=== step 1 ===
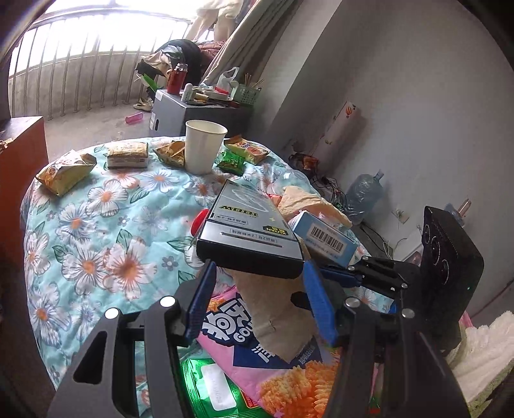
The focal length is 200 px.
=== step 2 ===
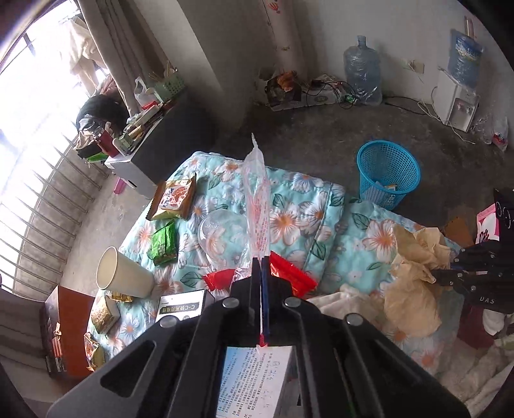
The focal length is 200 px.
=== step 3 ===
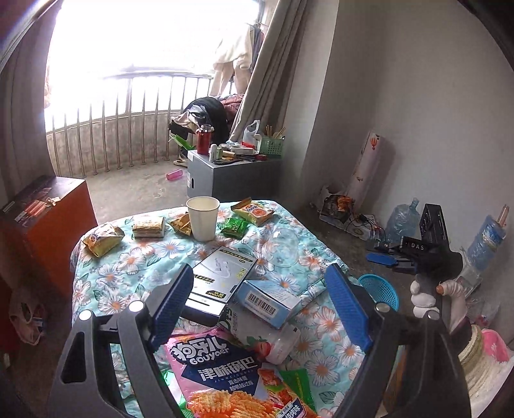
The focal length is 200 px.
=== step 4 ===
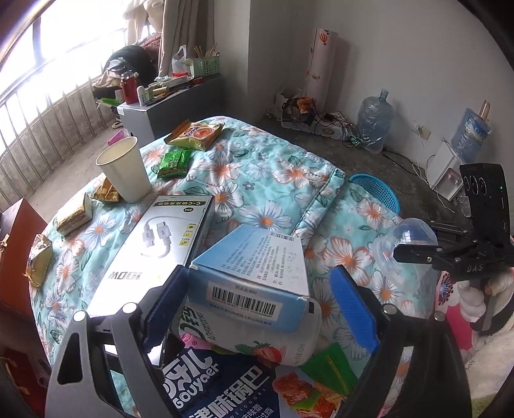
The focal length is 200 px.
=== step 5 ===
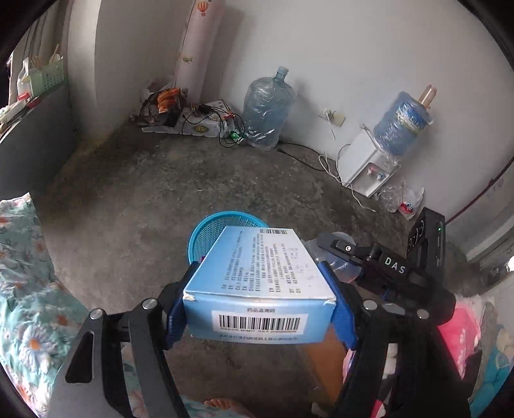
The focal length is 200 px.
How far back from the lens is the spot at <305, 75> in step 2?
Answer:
Approximately 111.3 centimetres
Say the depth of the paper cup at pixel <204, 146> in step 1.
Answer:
Approximately 29.7 centimetres
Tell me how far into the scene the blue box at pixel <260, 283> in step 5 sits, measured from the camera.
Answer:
Approximately 9.2 centimetres
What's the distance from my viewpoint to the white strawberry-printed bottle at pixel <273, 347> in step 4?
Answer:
Approximately 12.2 centimetres
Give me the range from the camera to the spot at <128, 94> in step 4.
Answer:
Approximately 72.1 centimetres
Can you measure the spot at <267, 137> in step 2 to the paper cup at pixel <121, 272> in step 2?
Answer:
Approximately 105.7 centimetres
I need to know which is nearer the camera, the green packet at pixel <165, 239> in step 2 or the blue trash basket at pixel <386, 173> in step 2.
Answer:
The green packet
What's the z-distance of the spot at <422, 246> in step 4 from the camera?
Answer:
Approximately 14.2 centimetres
